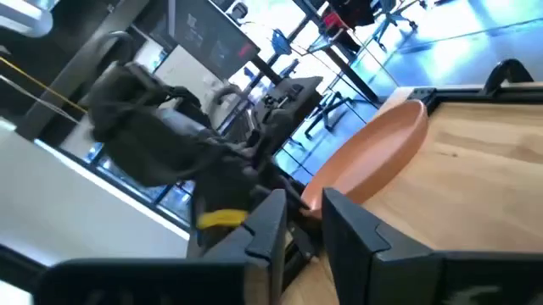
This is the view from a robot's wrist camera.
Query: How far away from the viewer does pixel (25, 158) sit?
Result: Approximately 274.9 centimeters.
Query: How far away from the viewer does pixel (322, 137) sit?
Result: Approximately 315.5 centimeters.
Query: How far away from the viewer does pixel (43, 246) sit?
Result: Approximately 286.2 centimeters.
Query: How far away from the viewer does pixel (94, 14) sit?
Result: Approximately 272.5 centimeters.
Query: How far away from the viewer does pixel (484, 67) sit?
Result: Approximately 184.7 centimeters.
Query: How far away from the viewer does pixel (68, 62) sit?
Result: Approximately 272.3 centimeters.
